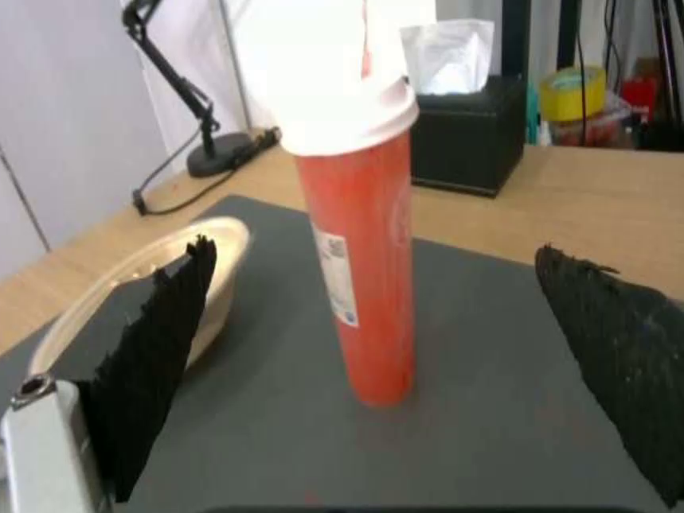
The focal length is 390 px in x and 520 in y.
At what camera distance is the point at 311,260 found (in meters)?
0.489

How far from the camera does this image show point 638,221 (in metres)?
0.414

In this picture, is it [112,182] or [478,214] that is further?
[112,182]

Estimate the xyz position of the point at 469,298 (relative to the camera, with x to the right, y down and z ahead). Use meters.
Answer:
(0.126, 0.031, 0.383)

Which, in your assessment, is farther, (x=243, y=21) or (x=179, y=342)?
(x=243, y=21)

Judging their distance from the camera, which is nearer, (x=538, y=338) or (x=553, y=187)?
(x=538, y=338)

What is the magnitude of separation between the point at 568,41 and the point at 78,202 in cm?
139.9

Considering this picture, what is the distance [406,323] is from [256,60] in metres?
0.780

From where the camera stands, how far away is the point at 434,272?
0.425 meters

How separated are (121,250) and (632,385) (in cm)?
68.9

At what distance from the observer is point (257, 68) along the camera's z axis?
92.5cm

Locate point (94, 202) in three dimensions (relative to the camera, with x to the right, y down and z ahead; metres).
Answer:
(-0.694, -0.114, 1.080)

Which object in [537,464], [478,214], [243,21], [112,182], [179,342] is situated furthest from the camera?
[112,182]

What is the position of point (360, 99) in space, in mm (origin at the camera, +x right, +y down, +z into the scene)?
(10, -67, 219)

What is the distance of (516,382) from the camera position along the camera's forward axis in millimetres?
305

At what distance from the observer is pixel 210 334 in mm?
380

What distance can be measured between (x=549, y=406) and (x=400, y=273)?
13.7 cm

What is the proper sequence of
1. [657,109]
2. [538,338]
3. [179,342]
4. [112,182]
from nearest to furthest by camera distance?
[179,342]
[538,338]
[112,182]
[657,109]

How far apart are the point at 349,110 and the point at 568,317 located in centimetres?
14.7

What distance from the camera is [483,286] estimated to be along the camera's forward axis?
391mm

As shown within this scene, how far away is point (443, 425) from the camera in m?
0.292

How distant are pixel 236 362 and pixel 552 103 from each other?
29.03 inches

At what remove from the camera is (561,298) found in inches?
4.26
